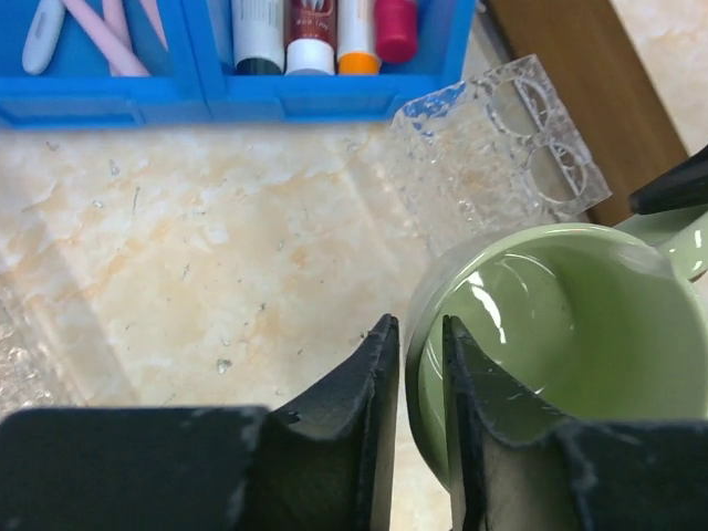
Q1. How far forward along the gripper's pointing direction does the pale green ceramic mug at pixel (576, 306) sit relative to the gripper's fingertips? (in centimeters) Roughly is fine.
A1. 2 cm forward.

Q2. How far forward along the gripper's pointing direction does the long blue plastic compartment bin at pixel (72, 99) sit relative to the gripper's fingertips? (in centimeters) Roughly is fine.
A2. 15 cm forward.

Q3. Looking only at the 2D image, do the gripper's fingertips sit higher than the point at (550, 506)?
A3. Yes.

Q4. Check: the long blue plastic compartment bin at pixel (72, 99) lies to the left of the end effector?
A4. Yes.

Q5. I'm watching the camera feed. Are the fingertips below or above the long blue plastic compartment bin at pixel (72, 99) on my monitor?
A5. In the 2D image, the fingertips are below the long blue plastic compartment bin at pixel (72, 99).

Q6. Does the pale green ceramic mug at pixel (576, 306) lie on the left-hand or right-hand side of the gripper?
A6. From what I can see, right.

